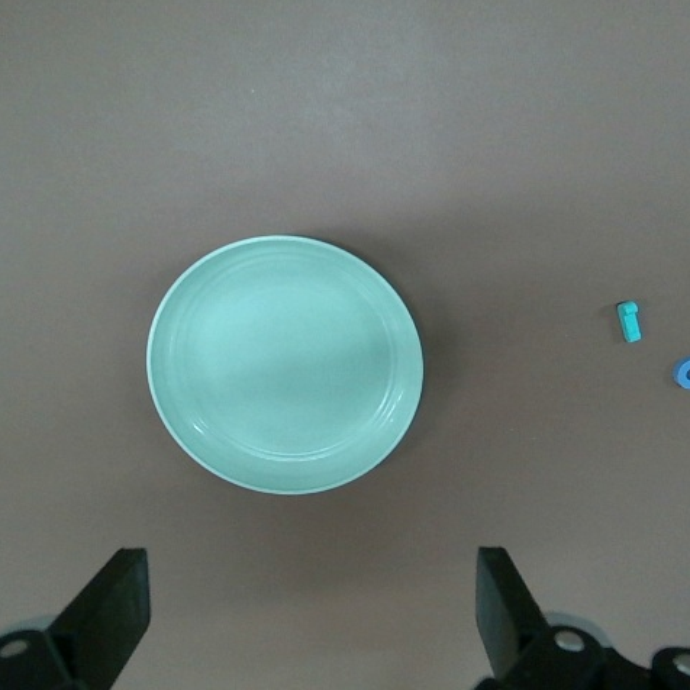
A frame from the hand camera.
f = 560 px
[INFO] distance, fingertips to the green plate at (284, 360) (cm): 26.7
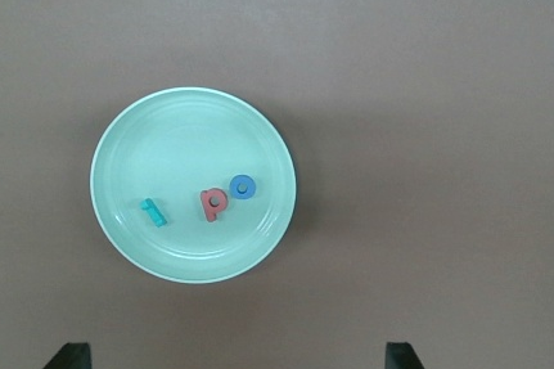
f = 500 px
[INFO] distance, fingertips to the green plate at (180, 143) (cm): 34.8
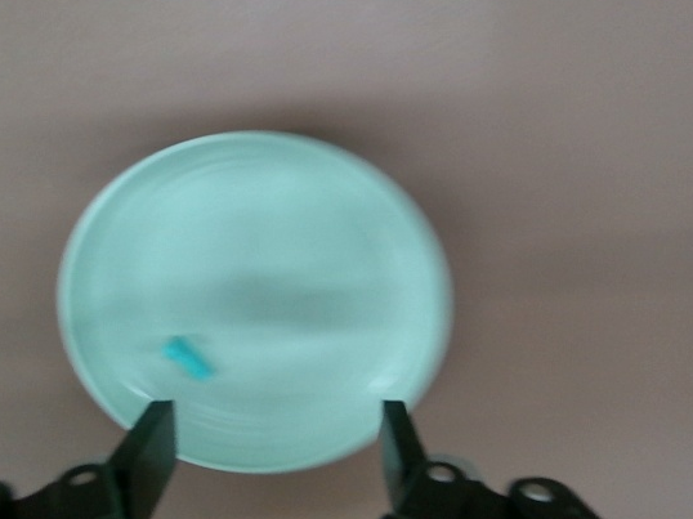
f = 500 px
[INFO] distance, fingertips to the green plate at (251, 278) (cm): 12.2
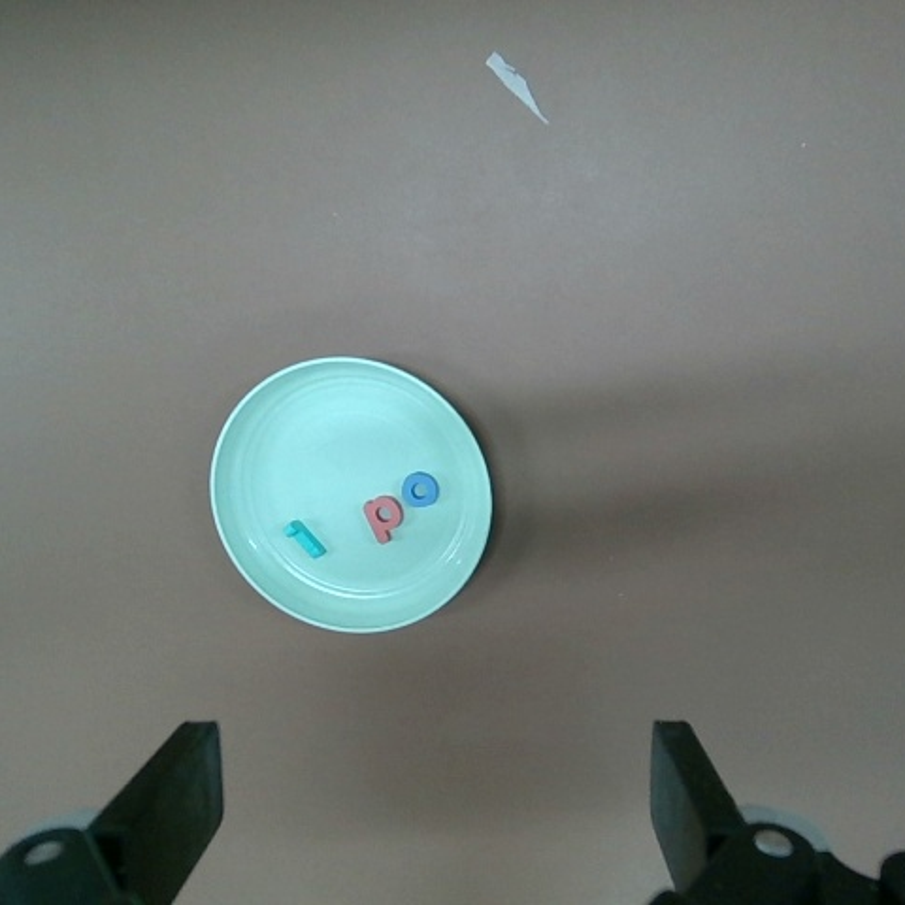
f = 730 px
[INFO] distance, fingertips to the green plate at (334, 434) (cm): 37.4
